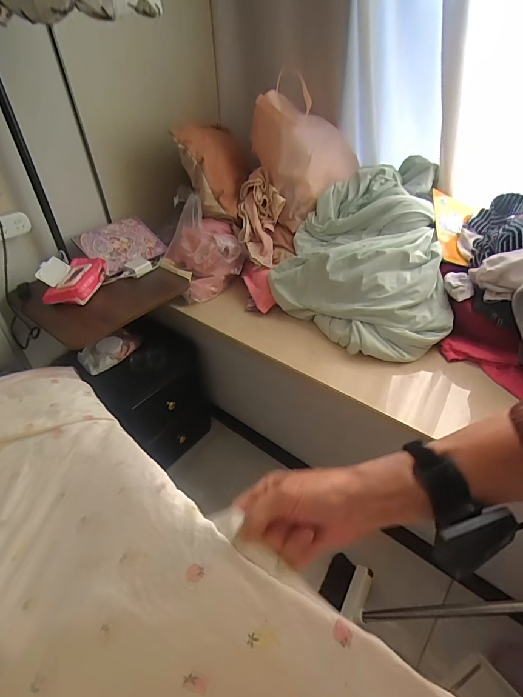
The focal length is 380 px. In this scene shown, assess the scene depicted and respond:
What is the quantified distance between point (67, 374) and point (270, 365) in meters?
0.477

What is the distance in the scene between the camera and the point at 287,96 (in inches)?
43.02

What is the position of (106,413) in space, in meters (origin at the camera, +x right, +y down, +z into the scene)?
(-0.312, 0.131, 0.756)

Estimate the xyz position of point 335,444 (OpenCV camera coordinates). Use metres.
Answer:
(0.186, 0.242, 0.947)

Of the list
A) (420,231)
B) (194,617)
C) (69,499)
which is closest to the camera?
(194,617)

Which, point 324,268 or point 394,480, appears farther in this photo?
point 324,268

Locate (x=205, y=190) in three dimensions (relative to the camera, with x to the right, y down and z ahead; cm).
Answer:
(-15.4, -44.0, 104.7)

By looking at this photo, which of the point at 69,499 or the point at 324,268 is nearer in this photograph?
the point at 69,499

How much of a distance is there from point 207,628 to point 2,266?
941mm

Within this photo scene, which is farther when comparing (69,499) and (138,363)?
(138,363)

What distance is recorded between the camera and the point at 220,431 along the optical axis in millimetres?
1342

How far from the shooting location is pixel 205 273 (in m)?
1.090

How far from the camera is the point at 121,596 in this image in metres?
0.362

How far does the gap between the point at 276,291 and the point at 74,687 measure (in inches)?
32.58

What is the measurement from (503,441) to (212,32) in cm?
132.3

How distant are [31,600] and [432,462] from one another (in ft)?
1.536

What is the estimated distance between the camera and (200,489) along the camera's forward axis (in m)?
1.190

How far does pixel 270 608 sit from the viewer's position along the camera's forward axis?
0.311 meters

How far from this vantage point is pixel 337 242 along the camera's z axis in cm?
103.7

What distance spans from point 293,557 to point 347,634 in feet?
0.222

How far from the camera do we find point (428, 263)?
35.96 inches

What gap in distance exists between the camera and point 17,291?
96.0cm

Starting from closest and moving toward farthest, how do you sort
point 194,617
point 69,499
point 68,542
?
point 194,617, point 68,542, point 69,499
